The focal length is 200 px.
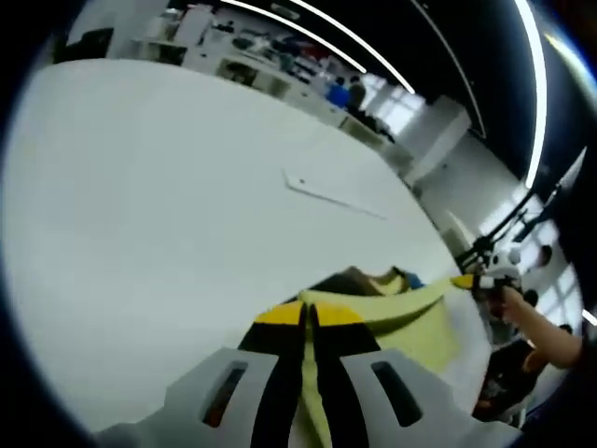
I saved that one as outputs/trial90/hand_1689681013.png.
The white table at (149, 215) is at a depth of 15cm.
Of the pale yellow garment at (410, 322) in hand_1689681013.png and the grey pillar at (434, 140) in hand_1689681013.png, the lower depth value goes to the pale yellow garment.
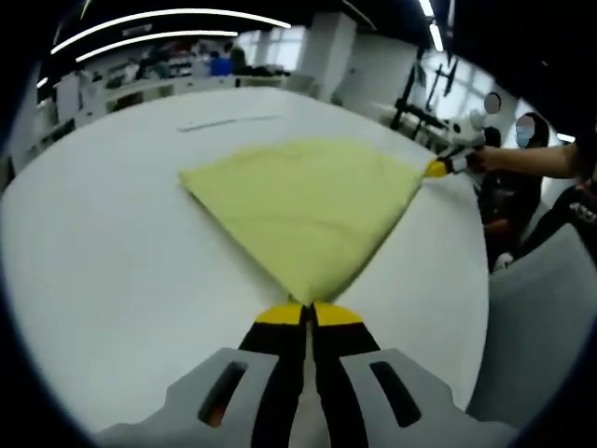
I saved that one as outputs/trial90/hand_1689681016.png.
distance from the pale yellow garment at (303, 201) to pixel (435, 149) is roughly 222cm
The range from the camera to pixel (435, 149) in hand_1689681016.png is 175cm.
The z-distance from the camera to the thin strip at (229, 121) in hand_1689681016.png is 38cm.
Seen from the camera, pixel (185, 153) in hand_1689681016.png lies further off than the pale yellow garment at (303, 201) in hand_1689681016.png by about 4cm.
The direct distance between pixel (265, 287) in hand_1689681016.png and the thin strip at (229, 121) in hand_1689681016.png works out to 39cm.
